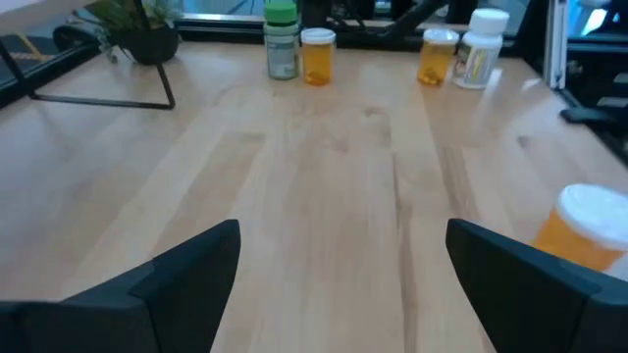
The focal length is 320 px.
If the photo were read like a map with north at the top, which of the pale round cap at column 592, row 206 or the white-capped white bottle at column 483, row 39 would be further south?
Answer: The pale round cap.
Would the white-capped white bottle at column 483, row 39 need a longer hook than the pale round cap at column 592, row 206 to pull it in to the camera?
Answer: Yes.
With a depth crop keeping only points farther than some threshold, which of the white-capped white bottle at column 483, row 39 or the pale round cap at column 592, row 206 could be kept while the other is removed?
Answer: The white-capped white bottle.
If y increases upward from the bottom of the image, is the y of the white-capped white bottle at column 483, row 39 minus the y of the pale round cap at column 592, row 206 negative or positive?
Answer: Positive.
